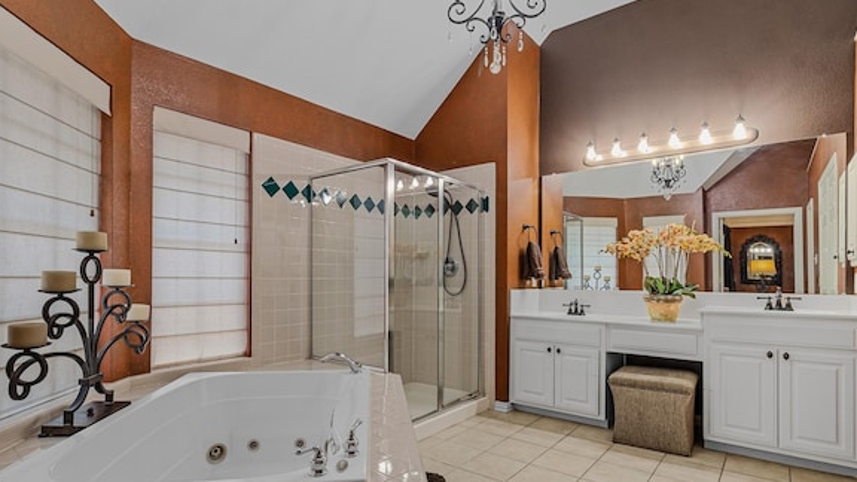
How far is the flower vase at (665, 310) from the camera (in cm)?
312.9
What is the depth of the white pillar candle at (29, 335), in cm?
145.4
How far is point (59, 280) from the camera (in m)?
1.598
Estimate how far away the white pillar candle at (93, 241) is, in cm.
176.9
